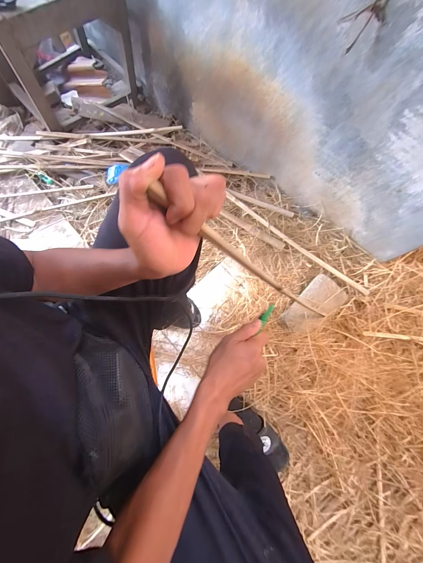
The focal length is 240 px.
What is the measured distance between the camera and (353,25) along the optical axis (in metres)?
0.48

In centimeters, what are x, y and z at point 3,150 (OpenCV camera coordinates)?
(-88.5, -56.0, 88.8)

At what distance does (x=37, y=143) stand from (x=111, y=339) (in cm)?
103.8

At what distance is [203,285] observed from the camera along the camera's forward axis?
852 millimetres

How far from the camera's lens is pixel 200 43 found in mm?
730

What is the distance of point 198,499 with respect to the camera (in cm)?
38.0

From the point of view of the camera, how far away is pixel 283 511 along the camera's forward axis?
1.377 ft

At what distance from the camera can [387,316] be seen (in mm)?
825

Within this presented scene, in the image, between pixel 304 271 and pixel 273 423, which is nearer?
pixel 273 423

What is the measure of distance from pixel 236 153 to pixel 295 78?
1.210 ft

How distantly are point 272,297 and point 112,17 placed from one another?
104.4 centimetres

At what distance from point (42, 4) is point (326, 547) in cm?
162.8

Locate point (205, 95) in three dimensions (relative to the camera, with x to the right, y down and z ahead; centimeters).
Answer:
(-3.1, -72.1, 87.1)

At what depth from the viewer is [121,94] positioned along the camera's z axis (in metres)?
1.03

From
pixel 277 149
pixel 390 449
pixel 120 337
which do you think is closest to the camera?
pixel 120 337

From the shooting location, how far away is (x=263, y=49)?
61.8 cm

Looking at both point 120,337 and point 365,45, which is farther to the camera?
point 365,45

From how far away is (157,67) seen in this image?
35.80 inches

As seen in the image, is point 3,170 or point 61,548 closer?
point 61,548

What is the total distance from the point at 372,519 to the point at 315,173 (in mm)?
930

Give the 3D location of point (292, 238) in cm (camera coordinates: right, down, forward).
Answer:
(28.8, -17.0, 92.2)

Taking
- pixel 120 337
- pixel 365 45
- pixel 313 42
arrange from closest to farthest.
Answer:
1. pixel 120 337
2. pixel 365 45
3. pixel 313 42

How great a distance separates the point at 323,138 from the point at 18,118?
4.141ft
